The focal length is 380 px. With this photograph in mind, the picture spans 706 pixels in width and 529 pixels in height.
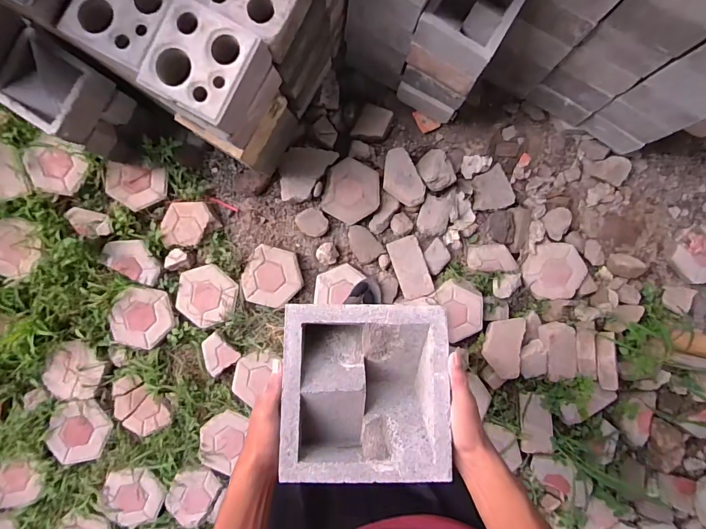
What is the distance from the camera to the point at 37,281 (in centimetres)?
121.2

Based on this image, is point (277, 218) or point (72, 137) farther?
point (277, 218)

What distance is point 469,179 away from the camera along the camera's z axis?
135.1 cm

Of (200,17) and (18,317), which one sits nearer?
(200,17)

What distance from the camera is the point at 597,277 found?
1391mm

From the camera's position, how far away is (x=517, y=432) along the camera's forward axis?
140.1 centimetres

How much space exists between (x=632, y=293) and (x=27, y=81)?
1968mm

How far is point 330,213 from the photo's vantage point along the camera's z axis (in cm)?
130.6

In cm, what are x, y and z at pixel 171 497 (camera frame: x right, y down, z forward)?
(-62.2, 80.0, 130.0)

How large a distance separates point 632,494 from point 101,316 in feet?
6.848

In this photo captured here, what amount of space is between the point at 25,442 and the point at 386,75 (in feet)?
5.436

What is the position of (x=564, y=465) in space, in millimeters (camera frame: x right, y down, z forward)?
(778, 738, 1388)

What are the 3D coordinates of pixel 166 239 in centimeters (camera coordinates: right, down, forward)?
(-63.6, -8.7, 129.3)

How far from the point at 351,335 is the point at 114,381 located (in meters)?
1.151

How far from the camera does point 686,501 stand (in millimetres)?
1504

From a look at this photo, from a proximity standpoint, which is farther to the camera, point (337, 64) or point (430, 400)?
point (337, 64)

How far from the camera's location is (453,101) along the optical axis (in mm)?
1166

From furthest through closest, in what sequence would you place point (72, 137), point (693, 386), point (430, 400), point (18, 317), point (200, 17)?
point (693, 386)
point (18, 317)
point (72, 137)
point (200, 17)
point (430, 400)

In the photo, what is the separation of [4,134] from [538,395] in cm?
201.4

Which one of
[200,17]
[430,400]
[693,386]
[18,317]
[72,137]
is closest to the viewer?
[430,400]

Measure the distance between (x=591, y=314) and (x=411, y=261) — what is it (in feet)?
2.288

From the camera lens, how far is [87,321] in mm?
1238

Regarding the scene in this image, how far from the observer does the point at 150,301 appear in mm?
1266
